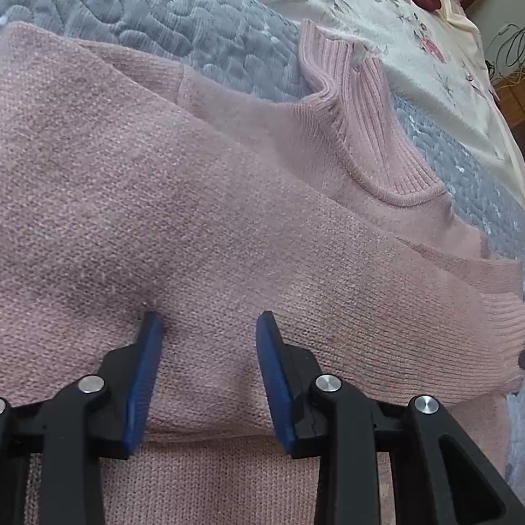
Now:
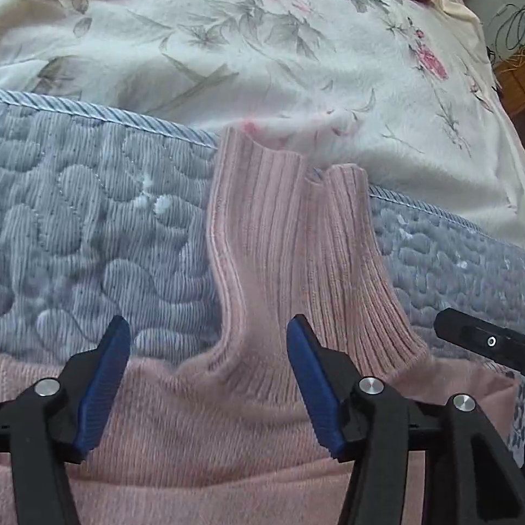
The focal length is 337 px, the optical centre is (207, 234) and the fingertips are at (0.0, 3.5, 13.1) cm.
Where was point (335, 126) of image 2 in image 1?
[365, 44]
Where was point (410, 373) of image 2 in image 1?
[434, 197]
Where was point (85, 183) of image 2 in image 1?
[236, 14]
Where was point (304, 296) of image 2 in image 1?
[358, 116]
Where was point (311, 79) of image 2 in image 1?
[346, 23]
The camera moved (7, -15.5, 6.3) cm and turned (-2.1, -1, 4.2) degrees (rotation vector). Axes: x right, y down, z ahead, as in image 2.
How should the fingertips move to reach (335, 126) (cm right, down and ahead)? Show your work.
In image 1: (365, 44)
Lens distortion: too large to triangulate
Depth ≈ 22.7 cm
Right of the camera ≈ 9.4 cm
Down from the camera ≈ -8.0 cm
From the fingertips = (right, down, depth) - fingertips = (9.4, -8.0, 22.7) - (0.0, 3.5, 13.1) = (9.4, -11.5, 9.6) cm
Is that point where the fingertips would close? no
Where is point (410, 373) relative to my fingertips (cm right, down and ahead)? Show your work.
In image 1: (434, 197)
Lens distortion: too large to triangulate
Depth ≈ 18.7 cm
Right of the camera ≈ 14.0 cm
Down from the camera ≈ 9.6 cm
From the fingertips = (right, down, depth) - fingertips = (14.0, 9.6, 18.7) - (0.0, 3.5, 13.1) = (14.0, 6.1, 5.6) cm
Is that point where the fingertips would close? no
